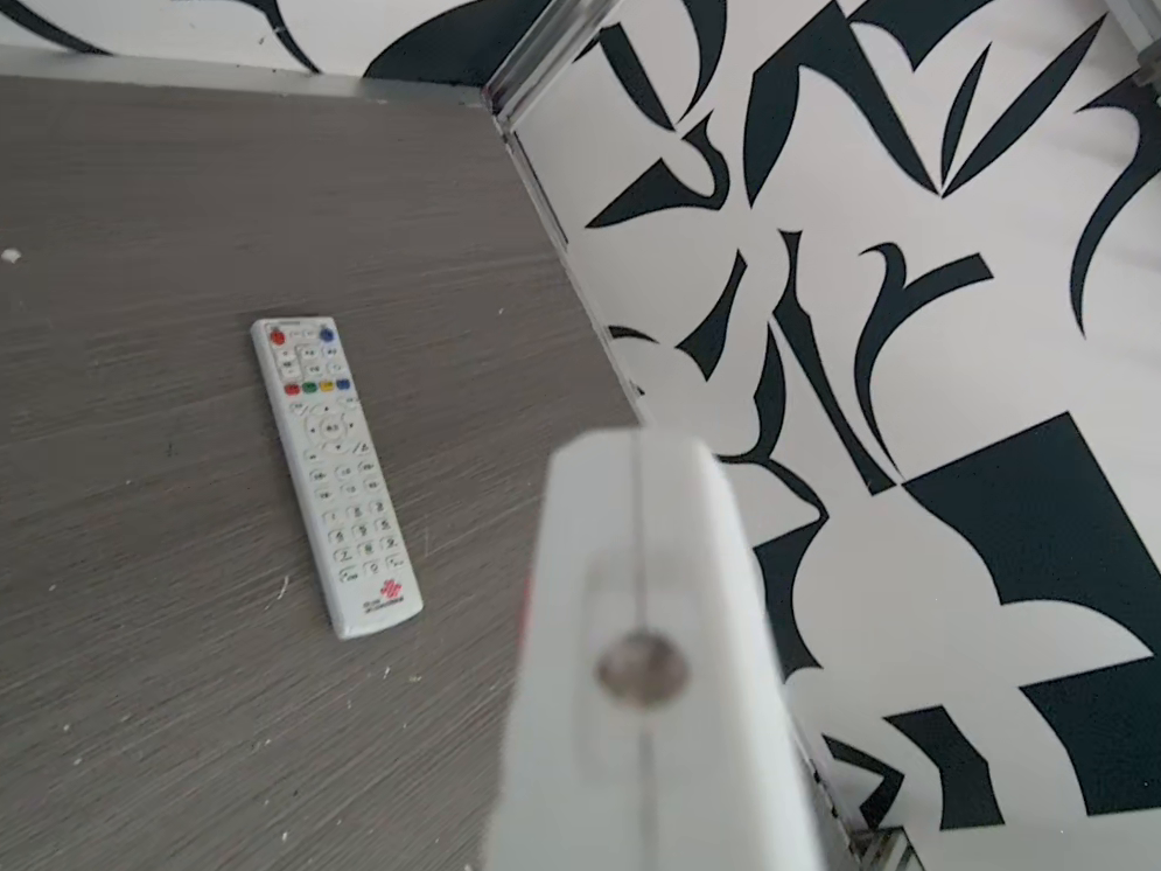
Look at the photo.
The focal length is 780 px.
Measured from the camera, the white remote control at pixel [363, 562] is 44 centimetres away.
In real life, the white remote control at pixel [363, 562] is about 18 centimetres long.
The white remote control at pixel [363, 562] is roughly 5 centimetres across.
